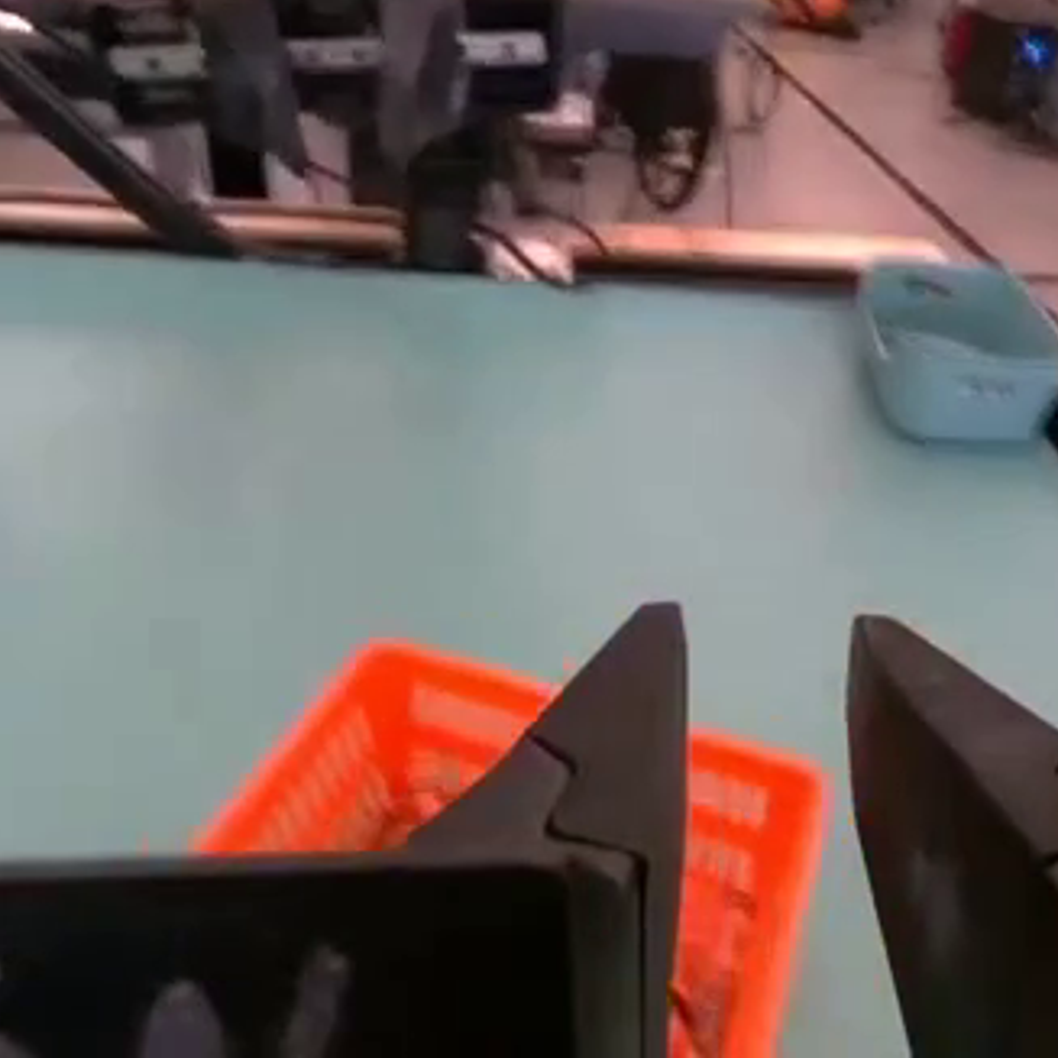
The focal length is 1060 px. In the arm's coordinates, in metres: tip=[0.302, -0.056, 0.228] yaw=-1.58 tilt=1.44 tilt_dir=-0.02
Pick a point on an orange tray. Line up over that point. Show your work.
Orange tray: pixel (412, 723)
Going straight down, the gripper lands: below the picture
Gap right in the picture ≈ -0.071 m
Gap up in the picture ≈ 0.176 m
Picture right, in the arm's axes = (cos(yaw), sin(yaw)) = (cos(-1.58), sin(-1.58)) = (-0.009, -1.000)
Picture up, in the arm's axes = (-sin(yaw), cos(yaw)) = (1.000, -0.009)
Move = gap right × picture right + gap up × picture up = -0.071 × (-0.009, -1.000) + 0.176 × (1.000, -0.009) = (0.177, 0.069) m
Target = tip + move = (0.302, -0.056) + (0.177, 0.069) = (0.479, 0.013) m
Distance to move = √(0.177² + 0.069²) = 0.190 m
Lined up already (within 0.02 m)? 0.190 ≥ 0.02, so no
